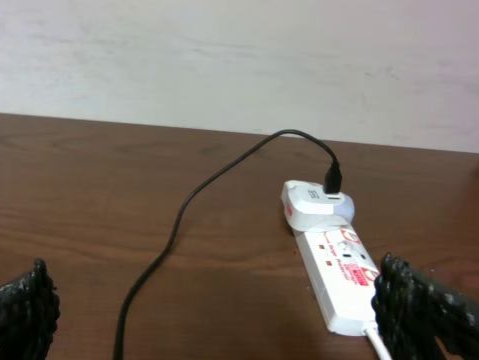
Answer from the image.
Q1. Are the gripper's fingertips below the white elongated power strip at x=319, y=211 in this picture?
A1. yes

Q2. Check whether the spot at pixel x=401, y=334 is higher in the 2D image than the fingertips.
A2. no

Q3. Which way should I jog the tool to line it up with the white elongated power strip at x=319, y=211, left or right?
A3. right

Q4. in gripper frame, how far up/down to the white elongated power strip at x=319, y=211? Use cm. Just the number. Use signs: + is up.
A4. -10.2

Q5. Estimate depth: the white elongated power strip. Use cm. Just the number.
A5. 34.1

